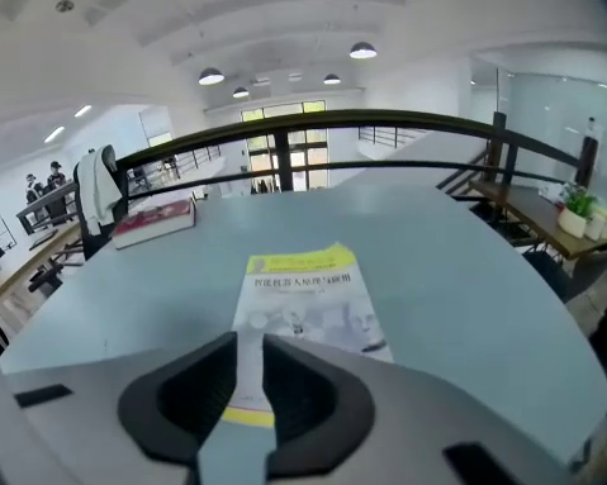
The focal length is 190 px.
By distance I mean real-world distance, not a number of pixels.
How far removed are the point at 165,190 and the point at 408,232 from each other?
1.112 metres

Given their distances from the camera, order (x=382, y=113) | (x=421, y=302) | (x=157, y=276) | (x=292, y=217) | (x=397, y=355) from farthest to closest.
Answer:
(x=382, y=113) > (x=292, y=217) > (x=157, y=276) > (x=421, y=302) > (x=397, y=355)

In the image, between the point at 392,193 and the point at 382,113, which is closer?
the point at 392,193

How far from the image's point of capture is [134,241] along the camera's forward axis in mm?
430

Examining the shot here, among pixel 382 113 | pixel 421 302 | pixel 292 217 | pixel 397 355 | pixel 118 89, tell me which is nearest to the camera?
pixel 397 355

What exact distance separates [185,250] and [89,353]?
308mm

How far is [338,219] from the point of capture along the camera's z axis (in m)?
0.501

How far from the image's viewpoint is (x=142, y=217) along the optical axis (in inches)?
18.95

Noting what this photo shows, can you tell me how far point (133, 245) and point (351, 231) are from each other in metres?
0.622

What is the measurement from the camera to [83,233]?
2.131ft

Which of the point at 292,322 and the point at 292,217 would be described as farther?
the point at 292,217

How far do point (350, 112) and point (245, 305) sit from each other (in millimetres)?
868

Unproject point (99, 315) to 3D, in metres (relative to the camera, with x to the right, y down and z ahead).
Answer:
(-0.389, 0.152, 0.224)

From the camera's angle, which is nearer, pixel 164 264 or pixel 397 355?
pixel 397 355

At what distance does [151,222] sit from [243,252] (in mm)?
335

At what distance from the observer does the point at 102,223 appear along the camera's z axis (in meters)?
0.637

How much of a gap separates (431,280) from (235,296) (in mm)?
333

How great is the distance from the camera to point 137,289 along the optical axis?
0.966 feet

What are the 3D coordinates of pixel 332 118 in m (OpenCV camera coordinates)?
(0.145, -0.525, 0.750)

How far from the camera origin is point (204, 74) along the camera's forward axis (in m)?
2.763

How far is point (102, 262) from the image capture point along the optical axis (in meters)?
0.362

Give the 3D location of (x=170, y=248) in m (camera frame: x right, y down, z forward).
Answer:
(-0.339, 0.017, 0.413)

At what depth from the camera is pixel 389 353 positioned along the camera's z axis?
211mm
